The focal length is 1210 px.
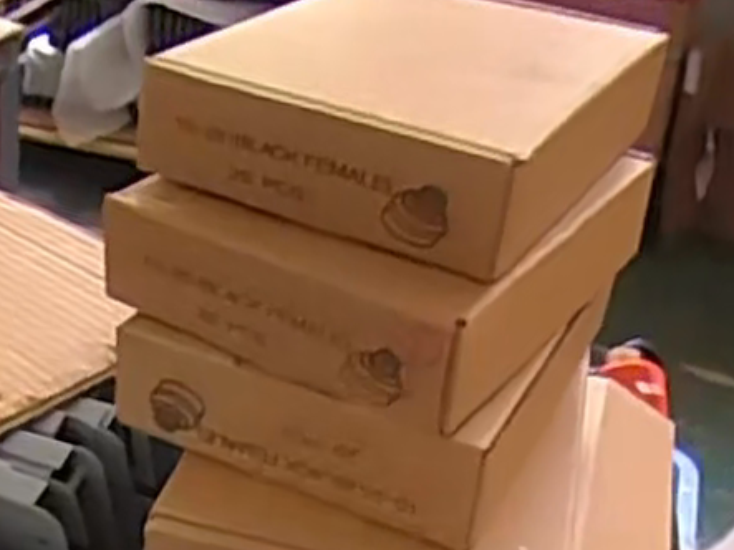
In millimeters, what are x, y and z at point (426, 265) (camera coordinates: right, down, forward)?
(18, -3, 369)

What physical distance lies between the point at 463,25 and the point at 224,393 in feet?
0.577

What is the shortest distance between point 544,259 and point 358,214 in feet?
0.211

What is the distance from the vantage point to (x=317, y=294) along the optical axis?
0.362 metres

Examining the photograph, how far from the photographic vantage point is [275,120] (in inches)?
14.84

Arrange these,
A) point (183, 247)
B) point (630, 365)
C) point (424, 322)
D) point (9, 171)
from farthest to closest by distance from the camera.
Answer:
point (9, 171) → point (630, 365) → point (183, 247) → point (424, 322)

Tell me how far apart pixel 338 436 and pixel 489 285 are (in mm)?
67

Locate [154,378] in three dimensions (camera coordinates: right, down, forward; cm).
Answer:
(-7.2, 3.5, 40.3)

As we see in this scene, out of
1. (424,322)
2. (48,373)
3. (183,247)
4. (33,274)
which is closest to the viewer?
(424,322)

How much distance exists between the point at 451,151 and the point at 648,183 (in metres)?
0.141

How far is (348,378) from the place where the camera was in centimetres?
36.8

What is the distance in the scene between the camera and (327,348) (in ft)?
1.206

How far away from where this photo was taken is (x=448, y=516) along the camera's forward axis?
1.235 feet

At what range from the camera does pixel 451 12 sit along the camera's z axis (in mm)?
484

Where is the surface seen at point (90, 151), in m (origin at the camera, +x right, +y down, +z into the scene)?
(-0.670, -0.301, 2.875)

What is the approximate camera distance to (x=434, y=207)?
0.362 m

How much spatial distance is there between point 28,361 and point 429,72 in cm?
21.0

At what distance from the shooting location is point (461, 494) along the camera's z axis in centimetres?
37.2

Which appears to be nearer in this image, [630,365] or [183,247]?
[183,247]

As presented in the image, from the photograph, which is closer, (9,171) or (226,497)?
(226,497)

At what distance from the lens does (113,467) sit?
1.623 feet

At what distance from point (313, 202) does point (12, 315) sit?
0.203 m

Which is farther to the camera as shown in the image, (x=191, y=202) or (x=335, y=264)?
(x=191, y=202)
